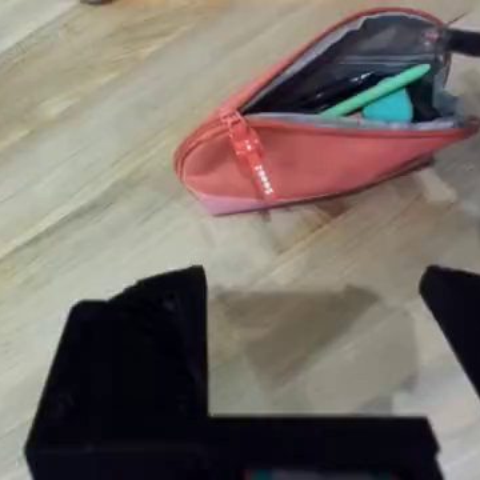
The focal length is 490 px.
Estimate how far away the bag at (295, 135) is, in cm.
38.4
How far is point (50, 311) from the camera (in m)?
0.43
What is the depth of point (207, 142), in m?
0.36
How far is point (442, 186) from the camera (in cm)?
41.2
